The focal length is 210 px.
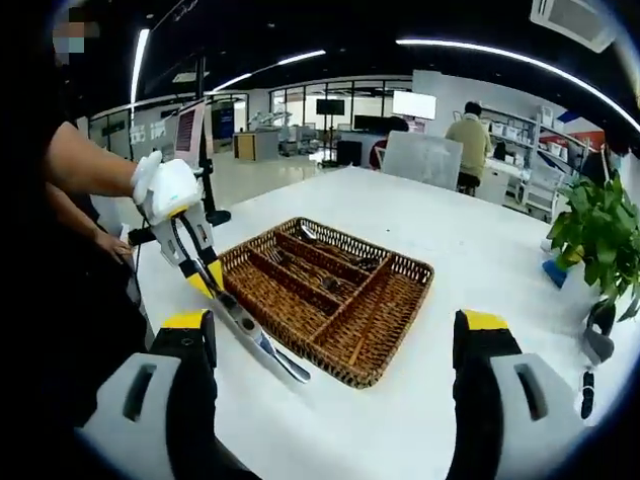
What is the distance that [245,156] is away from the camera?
490.3 centimetres

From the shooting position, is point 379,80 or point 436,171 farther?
point 379,80

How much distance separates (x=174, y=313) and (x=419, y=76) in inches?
242.13

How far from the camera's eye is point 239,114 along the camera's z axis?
5406mm

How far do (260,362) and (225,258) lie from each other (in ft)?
0.719

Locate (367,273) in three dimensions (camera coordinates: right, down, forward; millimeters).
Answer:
(81, 60, 364)

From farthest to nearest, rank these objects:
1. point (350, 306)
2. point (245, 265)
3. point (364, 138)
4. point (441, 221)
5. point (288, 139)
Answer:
point (288, 139)
point (364, 138)
point (441, 221)
point (245, 265)
point (350, 306)

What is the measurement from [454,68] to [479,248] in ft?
17.981

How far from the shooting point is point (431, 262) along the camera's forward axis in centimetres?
45.5

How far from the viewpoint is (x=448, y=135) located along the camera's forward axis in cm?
177.5

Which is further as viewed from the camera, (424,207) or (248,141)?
(248,141)

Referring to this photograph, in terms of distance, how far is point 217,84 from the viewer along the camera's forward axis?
463.9cm

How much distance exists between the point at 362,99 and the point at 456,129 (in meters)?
4.383

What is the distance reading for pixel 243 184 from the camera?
11.910 ft

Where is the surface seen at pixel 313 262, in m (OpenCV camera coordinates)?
(-0.014, 0.047, 0.444)

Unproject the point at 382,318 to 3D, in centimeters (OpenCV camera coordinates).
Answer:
(10.1, 13.1, 32.7)

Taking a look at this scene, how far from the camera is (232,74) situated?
14.033 ft

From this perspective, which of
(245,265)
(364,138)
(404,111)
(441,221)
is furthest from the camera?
(364,138)

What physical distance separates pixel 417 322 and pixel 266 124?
5911mm

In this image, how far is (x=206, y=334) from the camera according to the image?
0.084 meters

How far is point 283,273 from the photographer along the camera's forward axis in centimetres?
38.1

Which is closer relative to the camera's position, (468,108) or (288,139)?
(468,108)

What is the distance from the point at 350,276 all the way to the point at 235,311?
22.1 cm
